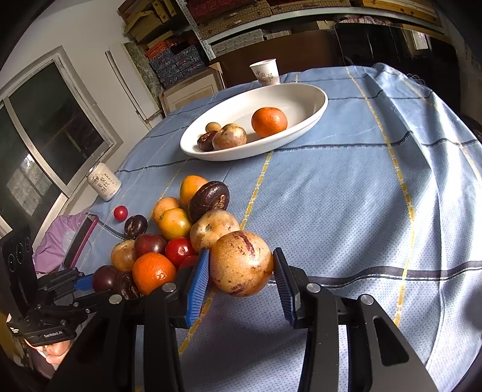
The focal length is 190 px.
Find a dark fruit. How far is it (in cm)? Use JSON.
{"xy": [213, 195], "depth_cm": 17.0}
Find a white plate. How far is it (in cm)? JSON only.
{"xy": [303, 102], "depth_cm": 28.4}
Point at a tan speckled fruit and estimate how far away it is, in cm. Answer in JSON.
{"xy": [240, 257], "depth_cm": 10.6}
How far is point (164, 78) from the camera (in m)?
1.33
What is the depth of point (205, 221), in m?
0.16
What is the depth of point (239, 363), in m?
0.09
